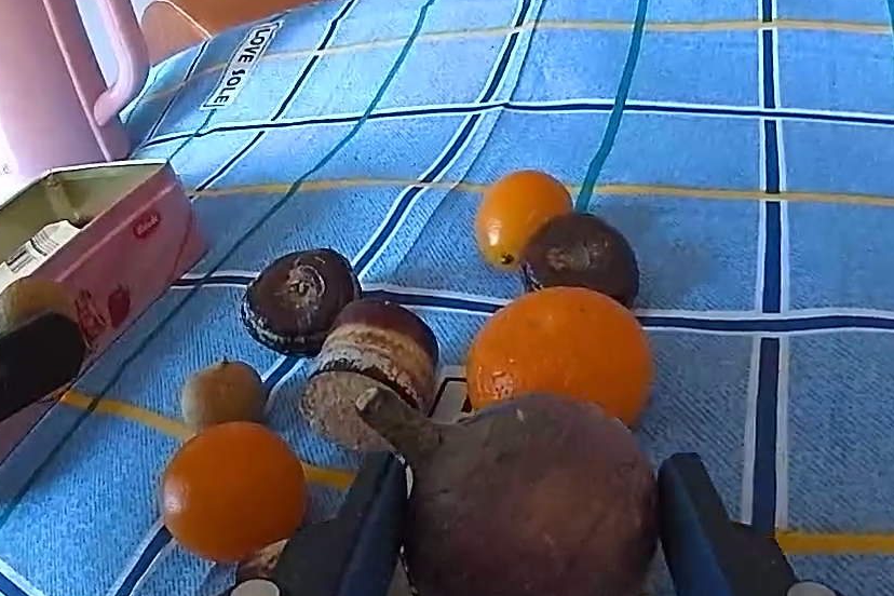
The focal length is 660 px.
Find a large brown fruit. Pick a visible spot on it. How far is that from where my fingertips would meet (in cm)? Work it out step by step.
Where the fingertips would meet: pixel (533, 479), depth ≈ 12.9 cm
Large brown fruit: pixel (533, 500), depth ≈ 10.1 cm
Ahead = object depth - fingertip depth = 10.1 - 12.9 = -2.8 cm
Right of the fingertips ≈ 0.0 cm
Down from the fingertips ≈ -0.5 cm
Total distance = √(ahead² + right² + down²) = √((-2.8)² + 0.0² + (-0.5)²) = 2.8 cm
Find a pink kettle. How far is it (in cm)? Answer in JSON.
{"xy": [36, 106], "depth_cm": 38.2}
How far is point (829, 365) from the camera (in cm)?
17.4
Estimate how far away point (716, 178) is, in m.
0.27
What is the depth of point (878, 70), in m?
0.31
